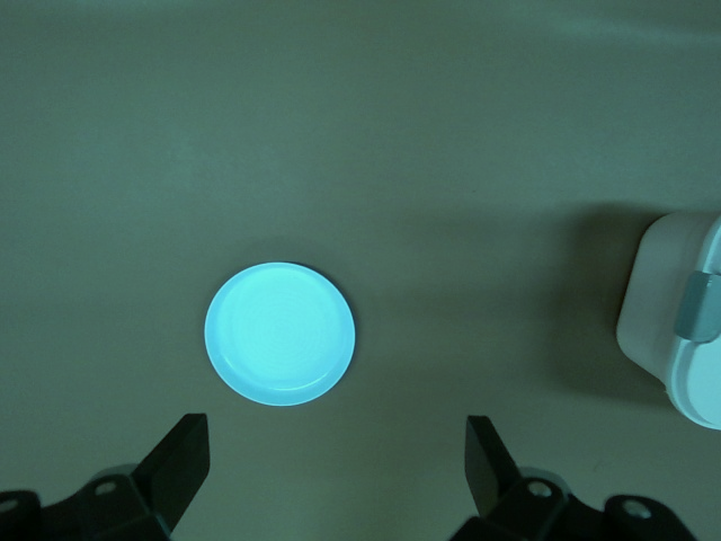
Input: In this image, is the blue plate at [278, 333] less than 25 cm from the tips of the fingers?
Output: nope
